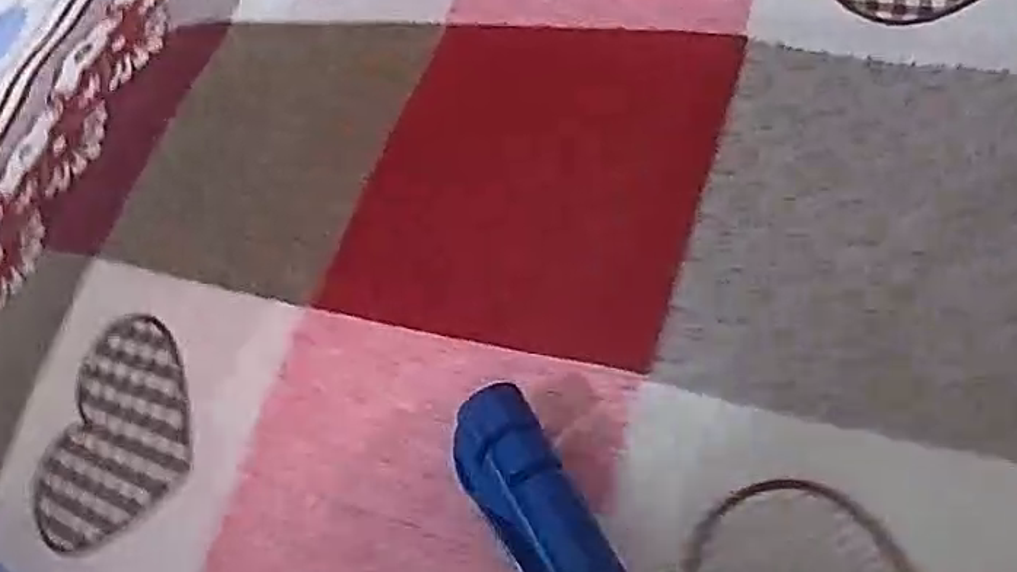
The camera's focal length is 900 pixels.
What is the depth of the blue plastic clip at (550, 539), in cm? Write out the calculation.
Physical size ~ 1.5 cm
Endpoints: (514, 561), (593, 513)
Size in pixels = sqrt((593 - 514)**2 + (561 - 513)**2) = 92 px
Distance from the camera = focal length * physical size / size in pixels = 900 * 1.5 / 92 = 14.7 cm
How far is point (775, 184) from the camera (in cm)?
16.2
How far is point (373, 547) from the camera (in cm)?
15.1
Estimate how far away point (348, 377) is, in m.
0.17
